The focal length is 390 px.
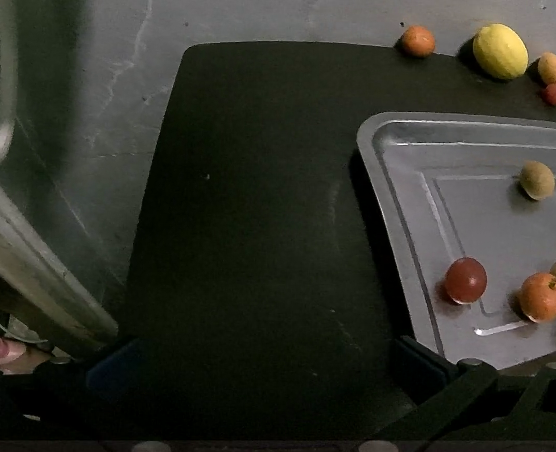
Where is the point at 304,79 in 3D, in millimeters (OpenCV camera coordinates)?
(23, -123, 313)

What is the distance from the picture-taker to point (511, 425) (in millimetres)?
61

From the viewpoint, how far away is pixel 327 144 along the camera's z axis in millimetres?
268

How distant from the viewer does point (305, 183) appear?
24.6 centimetres

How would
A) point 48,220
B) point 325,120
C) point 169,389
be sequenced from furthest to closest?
1. point 48,220
2. point 325,120
3. point 169,389

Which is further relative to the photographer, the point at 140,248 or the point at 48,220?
the point at 48,220

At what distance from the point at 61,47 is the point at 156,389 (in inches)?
14.11

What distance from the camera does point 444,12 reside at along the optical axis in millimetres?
321

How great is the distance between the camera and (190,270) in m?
0.208

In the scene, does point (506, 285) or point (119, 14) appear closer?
point (506, 285)

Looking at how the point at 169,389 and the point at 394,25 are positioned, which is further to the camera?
the point at 394,25

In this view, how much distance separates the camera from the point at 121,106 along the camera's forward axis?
410 millimetres

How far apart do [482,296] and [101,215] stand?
546 mm

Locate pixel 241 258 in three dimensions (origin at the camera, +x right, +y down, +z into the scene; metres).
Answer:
(-0.020, 0.018, 0.214)

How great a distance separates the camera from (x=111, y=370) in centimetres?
10.5

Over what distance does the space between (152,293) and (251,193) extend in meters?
0.085

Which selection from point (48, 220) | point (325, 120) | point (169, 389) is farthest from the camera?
point (48, 220)

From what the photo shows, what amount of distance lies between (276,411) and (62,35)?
0.393m

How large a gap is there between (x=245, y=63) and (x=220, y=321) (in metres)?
0.235

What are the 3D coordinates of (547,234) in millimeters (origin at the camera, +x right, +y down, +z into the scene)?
(194, 4, 232)

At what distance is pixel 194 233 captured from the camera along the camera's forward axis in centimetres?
22.2

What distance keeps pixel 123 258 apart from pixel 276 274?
548 mm

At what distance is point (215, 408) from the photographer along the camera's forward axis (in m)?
0.166
